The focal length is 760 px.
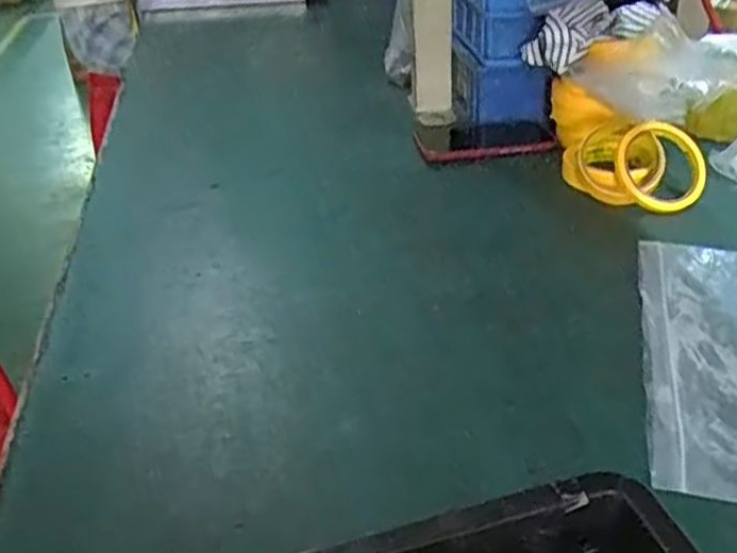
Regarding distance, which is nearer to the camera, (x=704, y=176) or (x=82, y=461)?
(x=82, y=461)

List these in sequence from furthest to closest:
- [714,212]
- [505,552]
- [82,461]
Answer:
1. [714,212]
2. [82,461]
3. [505,552]

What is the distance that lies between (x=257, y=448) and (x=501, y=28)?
651 mm

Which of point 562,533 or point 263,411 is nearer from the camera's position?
point 562,533

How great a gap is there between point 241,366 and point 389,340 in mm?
114

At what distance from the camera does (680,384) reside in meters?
0.52

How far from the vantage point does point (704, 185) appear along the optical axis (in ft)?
2.54

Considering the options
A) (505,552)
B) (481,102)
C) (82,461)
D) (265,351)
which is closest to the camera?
(505,552)

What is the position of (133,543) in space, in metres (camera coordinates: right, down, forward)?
(-0.141, 0.160, 0.463)

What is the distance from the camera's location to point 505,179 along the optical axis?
882mm

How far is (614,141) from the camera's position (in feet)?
2.63

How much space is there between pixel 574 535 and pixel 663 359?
0.683ft

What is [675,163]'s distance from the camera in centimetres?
83.5

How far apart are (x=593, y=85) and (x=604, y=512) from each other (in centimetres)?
61.1

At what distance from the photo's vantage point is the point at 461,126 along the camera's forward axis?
1011mm

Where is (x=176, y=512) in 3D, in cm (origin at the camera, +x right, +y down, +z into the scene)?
(-11.9, 14.6, 47.8)

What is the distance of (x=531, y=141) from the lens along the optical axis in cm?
93.6

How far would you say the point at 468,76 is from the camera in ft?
3.35

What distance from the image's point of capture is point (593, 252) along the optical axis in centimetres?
73.2

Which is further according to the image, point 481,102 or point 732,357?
point 481,102

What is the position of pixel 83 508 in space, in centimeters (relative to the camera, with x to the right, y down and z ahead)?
(-17.5, 14.3, 47.7)

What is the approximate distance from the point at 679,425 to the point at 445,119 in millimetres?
624

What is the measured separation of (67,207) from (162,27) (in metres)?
1.09
